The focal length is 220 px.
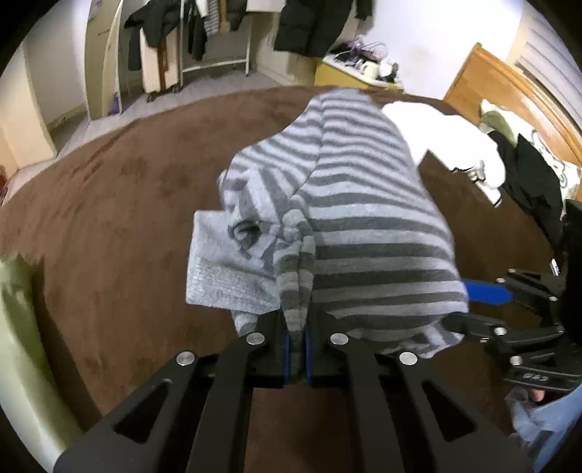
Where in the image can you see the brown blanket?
[120,203]

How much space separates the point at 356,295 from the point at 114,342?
21.7 centimetres

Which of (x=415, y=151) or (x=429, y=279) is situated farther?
(x=415, y=151)

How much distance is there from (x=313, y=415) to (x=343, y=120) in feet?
0.88

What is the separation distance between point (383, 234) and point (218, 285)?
10.9 centimetres

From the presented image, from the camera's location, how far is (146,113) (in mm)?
1054

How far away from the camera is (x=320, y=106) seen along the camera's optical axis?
20.0cm

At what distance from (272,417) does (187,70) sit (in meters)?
1.95

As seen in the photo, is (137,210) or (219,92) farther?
(219,92)

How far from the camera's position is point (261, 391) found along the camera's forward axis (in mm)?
158

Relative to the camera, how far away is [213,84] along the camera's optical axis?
1.34 meters

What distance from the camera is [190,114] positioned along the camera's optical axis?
318 millimetres

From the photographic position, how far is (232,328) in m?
0.18

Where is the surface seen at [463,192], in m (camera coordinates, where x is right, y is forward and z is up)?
(0.377, 0.381, 0.106)

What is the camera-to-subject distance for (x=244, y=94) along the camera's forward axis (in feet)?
1.24

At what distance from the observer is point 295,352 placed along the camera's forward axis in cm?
8.6

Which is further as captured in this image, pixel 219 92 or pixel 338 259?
pixel 219 92

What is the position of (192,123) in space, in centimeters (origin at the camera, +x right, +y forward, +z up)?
(-16.6, 30.6, 19.4)

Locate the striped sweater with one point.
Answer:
(346, 203)
